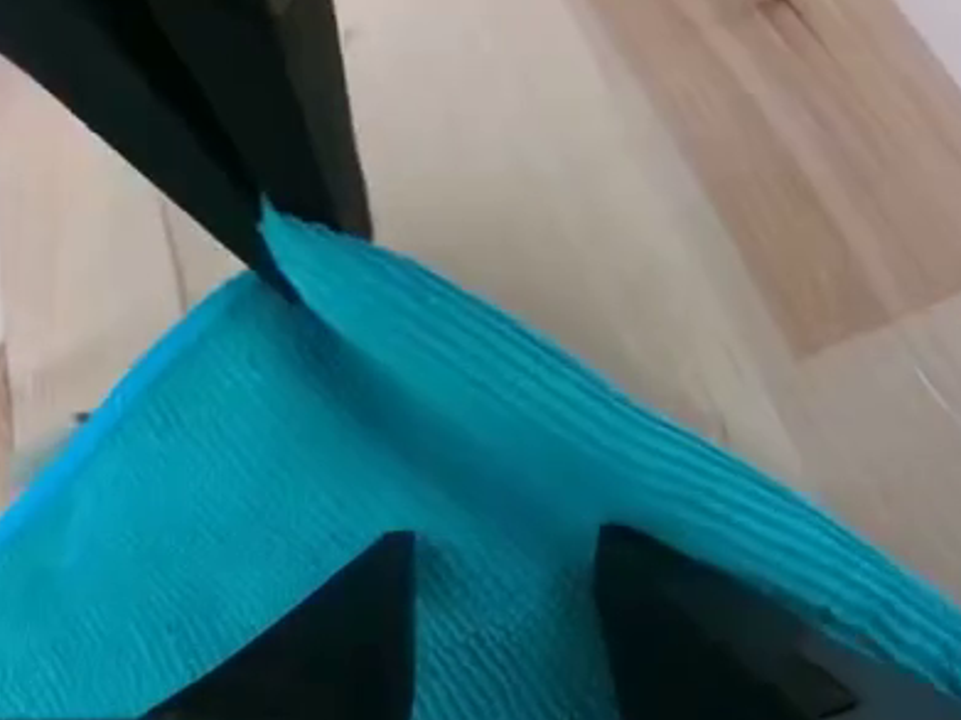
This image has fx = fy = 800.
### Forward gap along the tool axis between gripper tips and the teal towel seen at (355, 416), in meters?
0.020m

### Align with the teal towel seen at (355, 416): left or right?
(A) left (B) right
A

